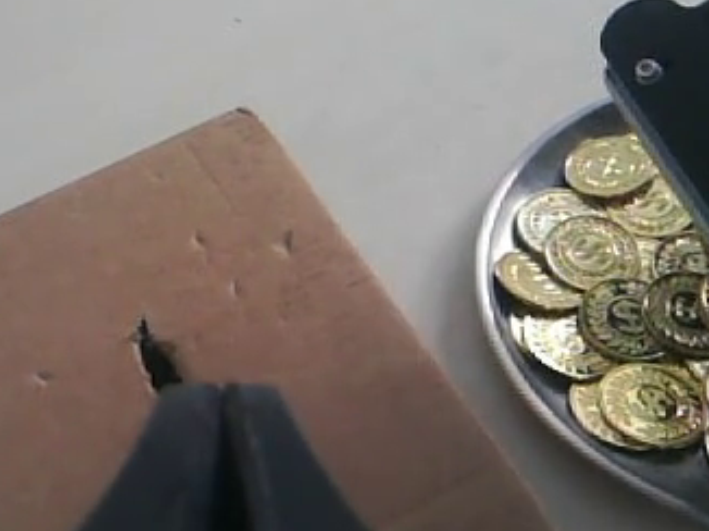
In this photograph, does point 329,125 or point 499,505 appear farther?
point 329,125

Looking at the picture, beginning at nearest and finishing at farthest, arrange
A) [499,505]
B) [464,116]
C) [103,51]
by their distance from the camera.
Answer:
[499,505] < [464,116] < [103,51]

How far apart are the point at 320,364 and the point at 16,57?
0.354 metres

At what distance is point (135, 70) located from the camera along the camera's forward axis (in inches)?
21.14

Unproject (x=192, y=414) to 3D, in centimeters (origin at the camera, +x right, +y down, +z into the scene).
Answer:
(-1.6, 1.5, 10.6)

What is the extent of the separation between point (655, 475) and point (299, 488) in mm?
290

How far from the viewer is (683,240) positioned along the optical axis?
1.375ft

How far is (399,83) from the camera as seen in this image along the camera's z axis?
19.83 inches

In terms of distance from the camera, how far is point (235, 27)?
0.548 meters

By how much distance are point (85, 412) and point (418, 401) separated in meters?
0.088

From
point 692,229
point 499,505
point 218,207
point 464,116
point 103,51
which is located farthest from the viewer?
point 103,51

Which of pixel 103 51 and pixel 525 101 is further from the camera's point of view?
pixel 103 51

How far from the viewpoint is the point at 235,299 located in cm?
30.2

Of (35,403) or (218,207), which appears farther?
(218,207)

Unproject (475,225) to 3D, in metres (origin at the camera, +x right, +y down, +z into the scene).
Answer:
(0.049, -0.017, 0.446)

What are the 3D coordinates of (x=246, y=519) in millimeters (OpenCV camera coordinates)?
(-9, 21, 89)

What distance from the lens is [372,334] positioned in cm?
28.9

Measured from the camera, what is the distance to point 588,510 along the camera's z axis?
0.367 meters

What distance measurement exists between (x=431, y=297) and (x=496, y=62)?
136 mm

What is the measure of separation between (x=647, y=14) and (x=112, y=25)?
0.339 metres

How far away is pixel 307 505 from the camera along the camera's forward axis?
3.57 inches

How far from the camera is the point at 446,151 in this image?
18.62 inches

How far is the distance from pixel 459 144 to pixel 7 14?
282 millimetres
